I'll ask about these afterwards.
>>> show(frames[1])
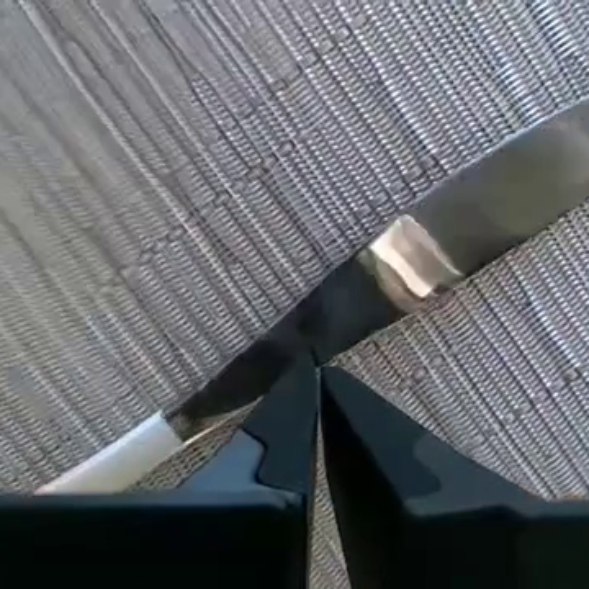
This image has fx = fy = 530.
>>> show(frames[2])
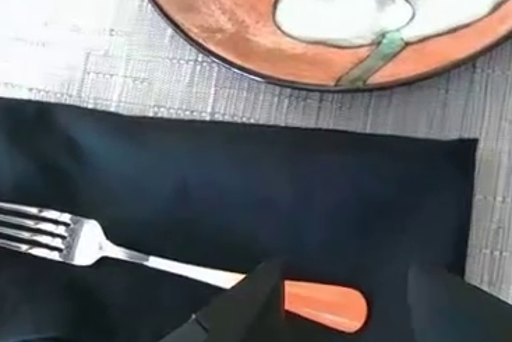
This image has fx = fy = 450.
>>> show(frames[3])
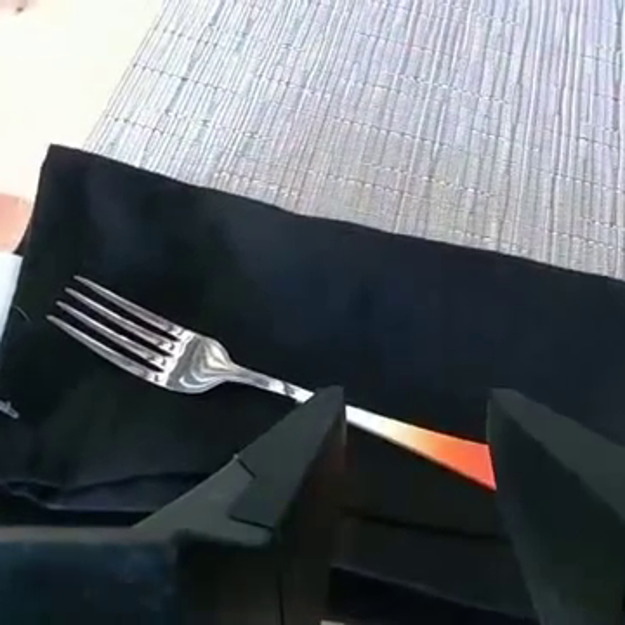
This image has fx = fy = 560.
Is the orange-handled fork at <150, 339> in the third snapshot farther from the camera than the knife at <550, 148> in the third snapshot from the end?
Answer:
yes
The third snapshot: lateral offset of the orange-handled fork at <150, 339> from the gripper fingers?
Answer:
8cm left
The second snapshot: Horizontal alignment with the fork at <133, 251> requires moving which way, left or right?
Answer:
left
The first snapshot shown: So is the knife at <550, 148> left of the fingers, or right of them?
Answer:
right
